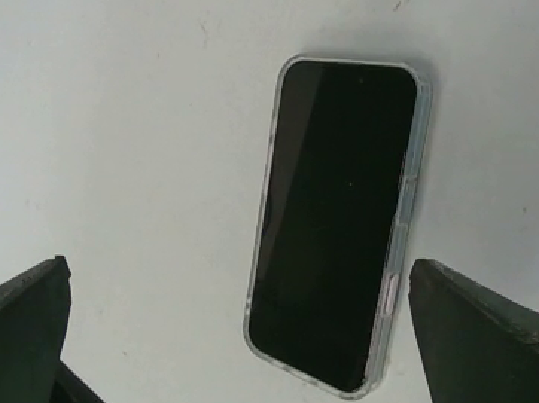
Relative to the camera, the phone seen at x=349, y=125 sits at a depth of 25.6 cm.
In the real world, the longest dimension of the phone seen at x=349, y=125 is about 14.7 cm.
